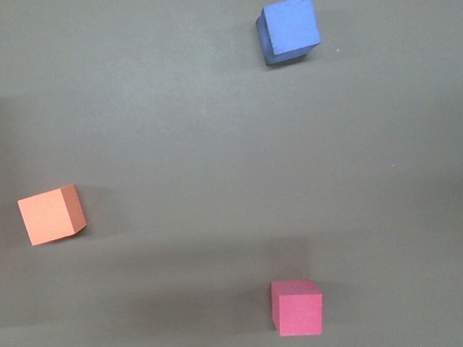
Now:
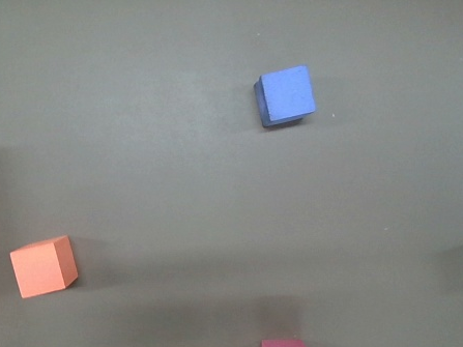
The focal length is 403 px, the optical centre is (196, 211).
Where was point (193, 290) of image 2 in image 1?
[201, 234]
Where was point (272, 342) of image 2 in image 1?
[282, 283]
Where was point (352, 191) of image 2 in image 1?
[359, 128]
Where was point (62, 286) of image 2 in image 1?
[72, 233]
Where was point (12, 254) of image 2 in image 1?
[20, 202]
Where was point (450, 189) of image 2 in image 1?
[458, 122]
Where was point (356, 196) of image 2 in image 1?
[363, 133]
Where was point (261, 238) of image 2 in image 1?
[268, 179]
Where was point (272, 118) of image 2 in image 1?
[276, 52]
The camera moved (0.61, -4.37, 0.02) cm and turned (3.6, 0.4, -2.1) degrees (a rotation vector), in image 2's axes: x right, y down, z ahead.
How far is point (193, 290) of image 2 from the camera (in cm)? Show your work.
Same point in image 1: (201, 234)
Lens distortion: small
Without the rotation = (201, 234) rotated by (-3.6, -0.4, 2.1) degrees = (197, 260)
Parallax in y = 260 - 290 = -30 px
Pixels from centre = 260 - 211 = 49 px
Depth = (focal length × move down - pixels from centre × move ahead) / parallax = (403 × (-4.37) - 49 × 0.02) / (-30) = (-1761.11 - 0.98) / (-30) = -1762.09 / (-30) = 58.7 cm
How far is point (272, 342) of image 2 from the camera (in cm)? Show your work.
Same point in image 1: (282, 283)
Lens distortion: small
Without the rotation = (282, 283) rotated by (-3.6, -0.4, 2.1) degrees = (277, 312)
Parallax in y = 312 - 342 = -30 px
Pixels from centre = 312 - 211 = 101 px
Depth = (focal length × move down - pixels from centre × move ahead) / parallax = (403 × (-4.37) - 101 × 0.02) / (-30) = (-1761.11 - 2.02) / (-30) = -1763.13 / (-30) = 58.8 cm
